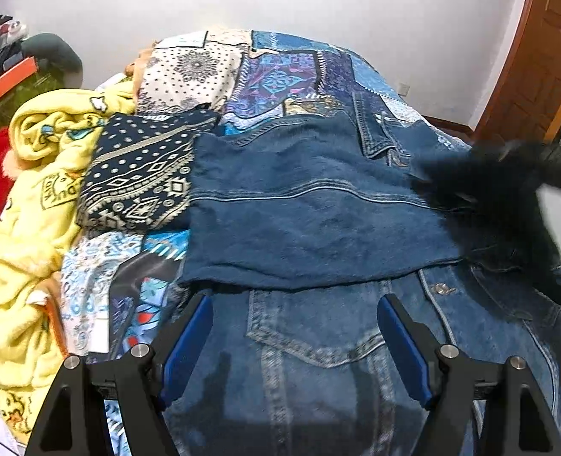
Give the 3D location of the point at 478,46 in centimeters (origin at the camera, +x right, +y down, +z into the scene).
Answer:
(149.6, -142.1, 118.4)

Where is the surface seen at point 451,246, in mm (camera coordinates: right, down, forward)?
(181, 20, 235)

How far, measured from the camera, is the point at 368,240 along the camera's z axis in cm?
23.9

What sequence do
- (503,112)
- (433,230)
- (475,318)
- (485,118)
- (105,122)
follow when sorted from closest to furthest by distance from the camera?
(475,318) < (433,230) < (105,122) < (503,112) < (485,118)

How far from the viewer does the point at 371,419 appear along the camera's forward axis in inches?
4.50

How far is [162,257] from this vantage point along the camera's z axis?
10.59 inches

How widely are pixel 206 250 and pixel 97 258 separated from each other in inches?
5.94

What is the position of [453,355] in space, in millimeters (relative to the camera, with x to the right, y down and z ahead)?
(54, 41, 62)

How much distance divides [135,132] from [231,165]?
0.192 metres

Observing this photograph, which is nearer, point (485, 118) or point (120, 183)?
point (120, 183)

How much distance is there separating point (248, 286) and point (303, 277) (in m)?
0.046

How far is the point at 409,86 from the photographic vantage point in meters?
1.524

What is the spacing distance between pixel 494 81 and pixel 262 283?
249.0cm

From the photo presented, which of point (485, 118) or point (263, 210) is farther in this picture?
point (485, 118)

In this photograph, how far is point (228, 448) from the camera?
0.114 metres

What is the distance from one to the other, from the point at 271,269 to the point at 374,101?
57.0cm

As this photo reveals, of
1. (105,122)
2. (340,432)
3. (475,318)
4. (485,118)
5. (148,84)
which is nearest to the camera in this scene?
(340,432)

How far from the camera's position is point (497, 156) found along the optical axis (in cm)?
16.2

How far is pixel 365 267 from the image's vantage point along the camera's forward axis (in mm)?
216

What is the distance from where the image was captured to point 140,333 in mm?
214

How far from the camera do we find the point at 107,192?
0.896 ft

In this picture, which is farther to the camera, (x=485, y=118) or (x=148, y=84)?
(x=485, y=118)

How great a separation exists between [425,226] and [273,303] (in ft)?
0.617
